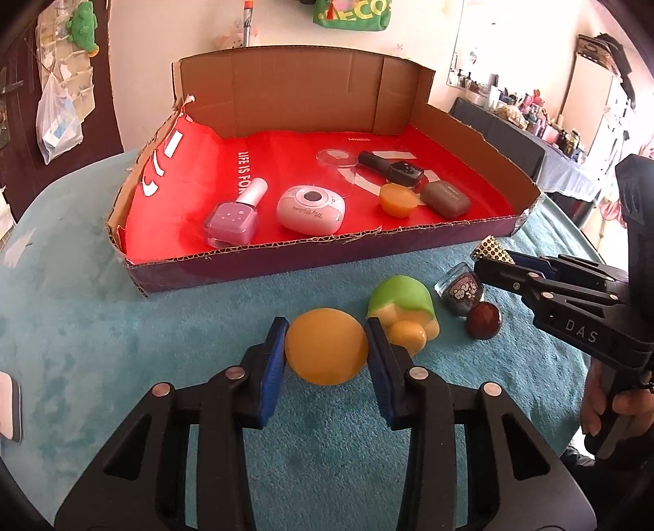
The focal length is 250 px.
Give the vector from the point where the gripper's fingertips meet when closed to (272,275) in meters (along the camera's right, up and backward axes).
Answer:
(-0.036, 0.024, -0.038)

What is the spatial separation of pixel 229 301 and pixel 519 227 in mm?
288

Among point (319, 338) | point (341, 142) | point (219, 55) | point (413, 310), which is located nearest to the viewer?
point (319, 338)

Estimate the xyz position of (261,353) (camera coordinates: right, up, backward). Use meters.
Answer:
(-0.024, -0.035, -0.089)

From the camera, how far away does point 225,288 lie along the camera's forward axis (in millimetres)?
157

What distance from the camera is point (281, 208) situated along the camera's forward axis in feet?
0.596

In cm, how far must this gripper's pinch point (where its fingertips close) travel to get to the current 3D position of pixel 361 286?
5.1

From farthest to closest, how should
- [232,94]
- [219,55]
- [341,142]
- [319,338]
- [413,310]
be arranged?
[341,142], [232,94], [219,55], [413,310], [319,338]

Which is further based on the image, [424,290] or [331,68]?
[331,68]

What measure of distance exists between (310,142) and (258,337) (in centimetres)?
27.1

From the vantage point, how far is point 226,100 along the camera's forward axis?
0.270m

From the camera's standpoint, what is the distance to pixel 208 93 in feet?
0.829

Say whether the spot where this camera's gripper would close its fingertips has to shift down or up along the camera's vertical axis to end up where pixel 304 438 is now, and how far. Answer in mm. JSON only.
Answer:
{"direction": "down", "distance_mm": 54}

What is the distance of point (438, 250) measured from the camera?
20.4cm

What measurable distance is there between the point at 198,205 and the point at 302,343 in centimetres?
15.9

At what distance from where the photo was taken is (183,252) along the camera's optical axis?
15.8 cm

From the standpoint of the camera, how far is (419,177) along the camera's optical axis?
249 mm

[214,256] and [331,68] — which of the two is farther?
[331,68]

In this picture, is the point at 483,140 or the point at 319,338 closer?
the point at 319,338

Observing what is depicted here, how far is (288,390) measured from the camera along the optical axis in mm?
119

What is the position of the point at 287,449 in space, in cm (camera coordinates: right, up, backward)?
(-1.8, -9.3, -9.7)

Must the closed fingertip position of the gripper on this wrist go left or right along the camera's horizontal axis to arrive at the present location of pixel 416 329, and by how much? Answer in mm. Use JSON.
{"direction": "right", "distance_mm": 48}

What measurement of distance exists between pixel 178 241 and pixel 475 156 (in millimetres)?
333

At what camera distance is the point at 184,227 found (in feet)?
0.566

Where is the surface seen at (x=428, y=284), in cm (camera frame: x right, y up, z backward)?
(7.8, -1.8, -17.7)

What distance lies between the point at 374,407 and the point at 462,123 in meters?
0.333

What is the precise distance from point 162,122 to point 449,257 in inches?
53.33
